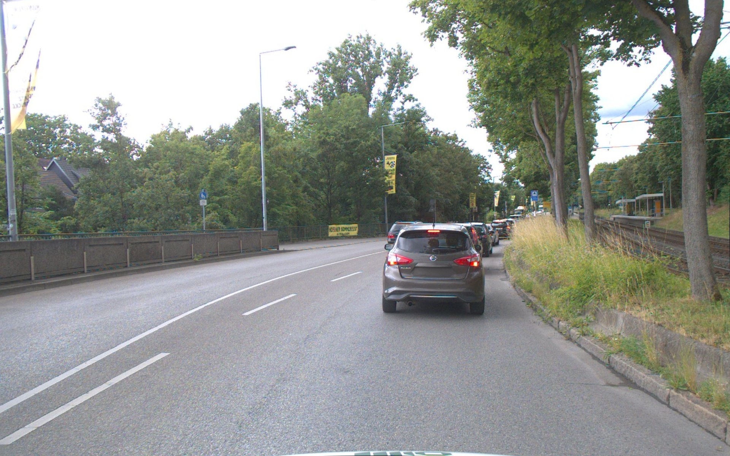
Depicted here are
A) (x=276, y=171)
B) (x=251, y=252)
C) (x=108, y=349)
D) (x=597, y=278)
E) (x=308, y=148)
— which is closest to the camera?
(x=108, y=349)

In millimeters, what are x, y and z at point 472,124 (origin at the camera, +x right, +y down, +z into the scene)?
(5763, -5398, 34978)

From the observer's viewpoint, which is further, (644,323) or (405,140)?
(405,140)

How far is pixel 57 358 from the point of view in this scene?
22.8 feet

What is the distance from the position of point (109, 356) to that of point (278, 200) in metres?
37.4

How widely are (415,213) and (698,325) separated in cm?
6301

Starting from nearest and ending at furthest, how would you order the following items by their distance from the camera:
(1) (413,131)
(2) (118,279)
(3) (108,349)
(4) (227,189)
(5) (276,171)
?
(3) (108,349) < (2) (118,279) < (4) (227,189) < (5) (276,171) < (1) (413,131)

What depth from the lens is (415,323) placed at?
376 inches

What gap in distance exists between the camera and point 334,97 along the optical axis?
7233 cm

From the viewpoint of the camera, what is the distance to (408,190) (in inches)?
2819

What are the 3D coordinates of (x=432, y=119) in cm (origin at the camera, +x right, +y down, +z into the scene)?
(771, -1247, 7657)

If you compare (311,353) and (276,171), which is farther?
(276,171)

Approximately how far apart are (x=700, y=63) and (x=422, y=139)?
72.1m

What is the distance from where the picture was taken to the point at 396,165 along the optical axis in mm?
66465

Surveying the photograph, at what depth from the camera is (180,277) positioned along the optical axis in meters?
16.9

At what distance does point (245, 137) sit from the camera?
49.3m

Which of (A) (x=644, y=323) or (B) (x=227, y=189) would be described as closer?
(A) (x=644, y=323)

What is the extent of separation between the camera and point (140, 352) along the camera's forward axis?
24.1 feet

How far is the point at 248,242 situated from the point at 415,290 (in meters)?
18.5

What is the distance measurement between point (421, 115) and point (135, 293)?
6547 cm

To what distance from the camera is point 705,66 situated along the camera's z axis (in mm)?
7786

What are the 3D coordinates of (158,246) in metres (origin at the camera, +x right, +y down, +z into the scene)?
(-7.02, 0.70, 20.31)

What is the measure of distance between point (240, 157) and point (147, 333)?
118 feet
